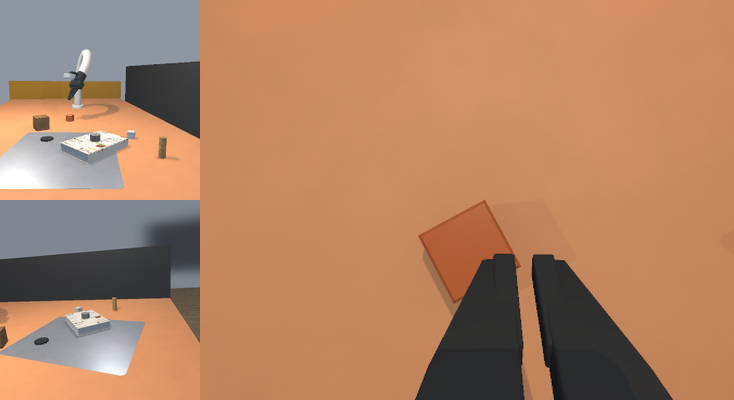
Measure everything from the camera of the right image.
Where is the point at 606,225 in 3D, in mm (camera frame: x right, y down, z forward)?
(74, 13, 229)

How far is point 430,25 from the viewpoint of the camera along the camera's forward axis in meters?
0.242

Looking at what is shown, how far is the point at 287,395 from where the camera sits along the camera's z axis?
0.735 ft

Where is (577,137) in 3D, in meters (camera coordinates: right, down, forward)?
(0.060, -0.034, 0.234)

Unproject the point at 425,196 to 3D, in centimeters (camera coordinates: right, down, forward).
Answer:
(-2.2, -0.2, 23.2)

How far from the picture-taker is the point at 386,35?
242 millimetres

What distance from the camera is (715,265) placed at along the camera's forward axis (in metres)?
0.226

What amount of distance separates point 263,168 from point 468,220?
118 millimetres

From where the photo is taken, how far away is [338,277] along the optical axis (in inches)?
9.02

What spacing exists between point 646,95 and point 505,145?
0.274 ft

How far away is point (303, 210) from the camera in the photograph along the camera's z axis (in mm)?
233

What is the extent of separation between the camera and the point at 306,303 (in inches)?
8.99

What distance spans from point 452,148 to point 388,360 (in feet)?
0.372

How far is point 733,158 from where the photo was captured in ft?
0.760

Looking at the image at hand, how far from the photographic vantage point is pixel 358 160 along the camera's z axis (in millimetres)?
235
